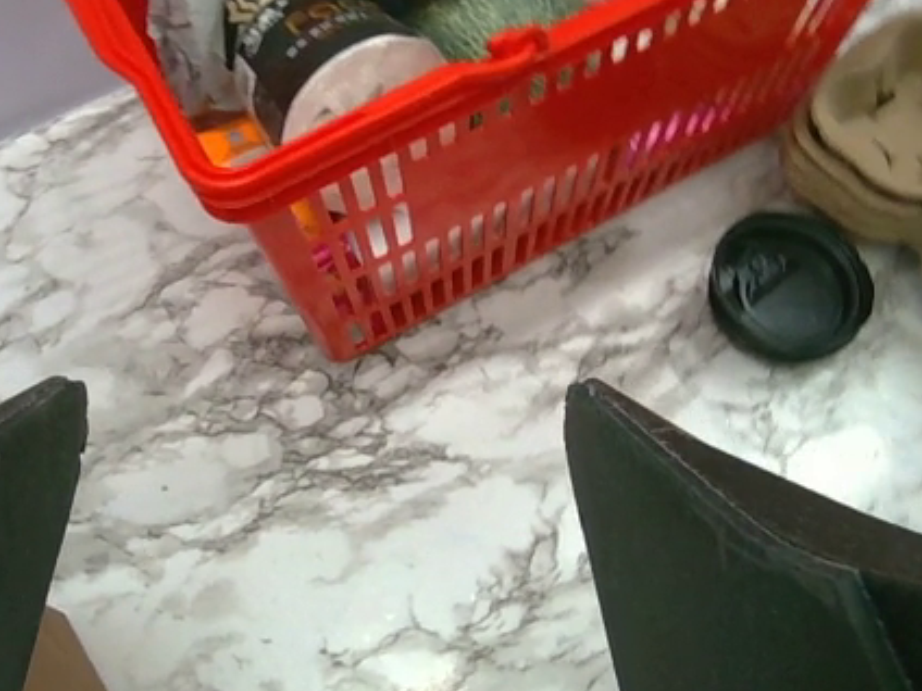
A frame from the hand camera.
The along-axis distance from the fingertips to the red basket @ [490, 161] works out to 24.8 cm.
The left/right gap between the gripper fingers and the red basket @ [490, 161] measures 7.4 cm right.
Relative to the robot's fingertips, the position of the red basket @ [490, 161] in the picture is higher.
